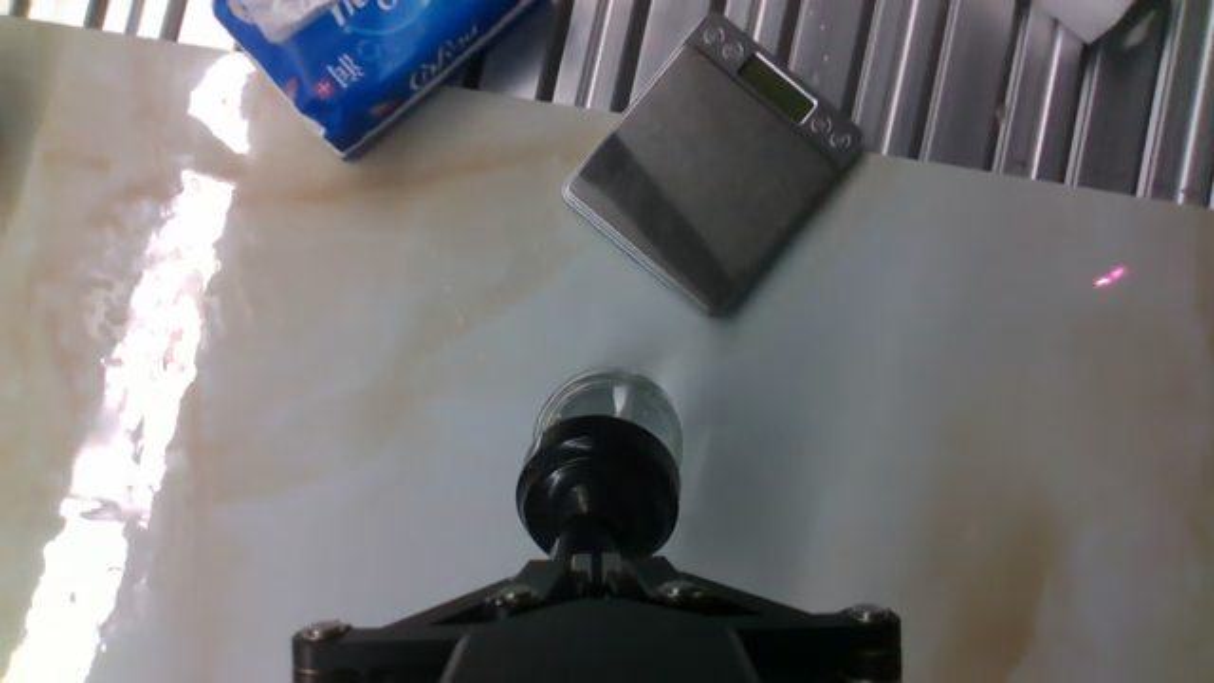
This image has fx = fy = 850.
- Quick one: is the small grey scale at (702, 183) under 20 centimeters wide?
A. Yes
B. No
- A. Yes
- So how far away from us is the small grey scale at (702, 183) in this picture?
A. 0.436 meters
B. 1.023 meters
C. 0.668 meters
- A. 0.436 meters
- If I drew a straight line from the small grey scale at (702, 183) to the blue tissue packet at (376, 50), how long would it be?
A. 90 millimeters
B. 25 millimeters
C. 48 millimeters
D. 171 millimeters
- D. 171 millimeters
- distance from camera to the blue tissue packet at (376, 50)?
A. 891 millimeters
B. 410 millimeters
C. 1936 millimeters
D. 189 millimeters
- B. 410 millimeters
